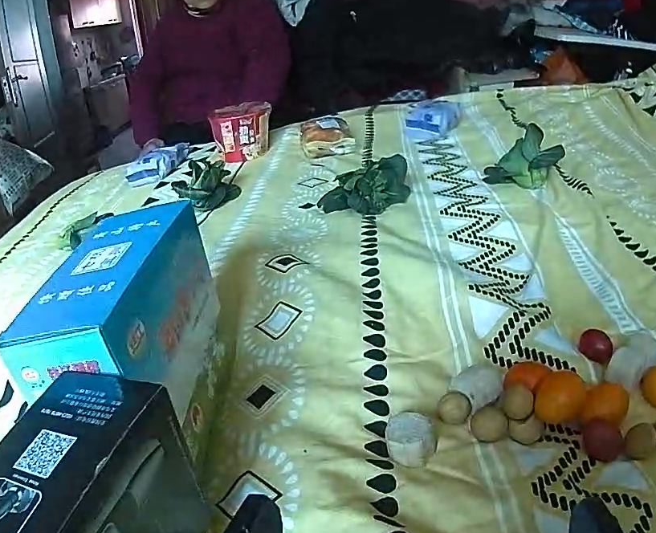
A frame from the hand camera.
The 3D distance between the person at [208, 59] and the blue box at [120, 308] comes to 1422 mm.
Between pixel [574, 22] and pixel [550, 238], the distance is 1157 mm.
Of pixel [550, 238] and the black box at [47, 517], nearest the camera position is the black box at [47, 517].
